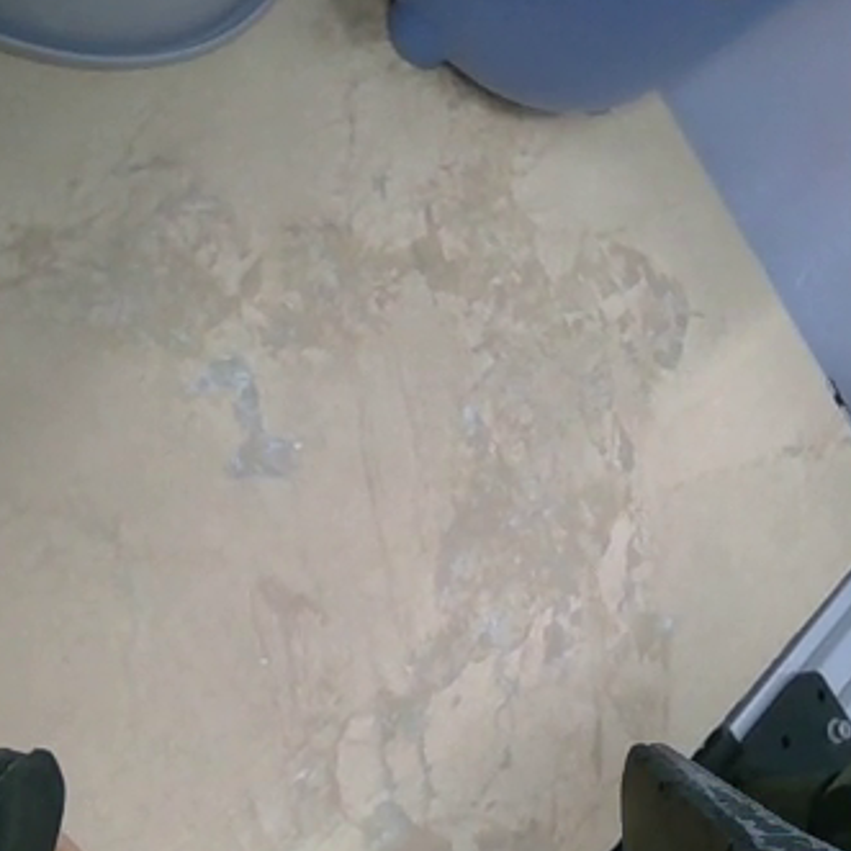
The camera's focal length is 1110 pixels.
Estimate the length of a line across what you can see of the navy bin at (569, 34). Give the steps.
True span ≈ 16.0 cm
Opposite edges: (392, 35), (731, 35)
Apparent span = 731 - 392 = 339 px
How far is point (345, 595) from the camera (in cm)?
48.1
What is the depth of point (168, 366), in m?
0.46
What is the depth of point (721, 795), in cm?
11.9
